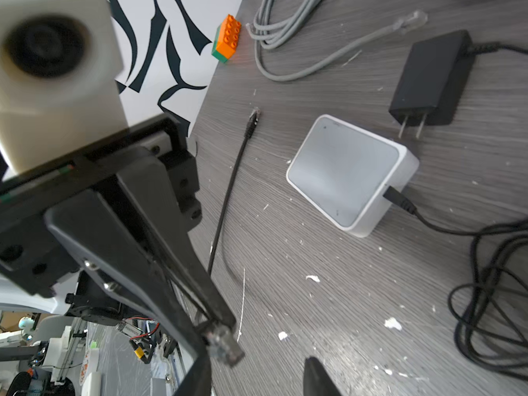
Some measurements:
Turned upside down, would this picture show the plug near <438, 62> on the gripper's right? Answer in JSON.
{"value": "no"}
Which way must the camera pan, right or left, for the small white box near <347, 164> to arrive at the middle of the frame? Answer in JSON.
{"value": "right"}
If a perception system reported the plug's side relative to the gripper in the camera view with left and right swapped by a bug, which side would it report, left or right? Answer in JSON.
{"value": "left"}
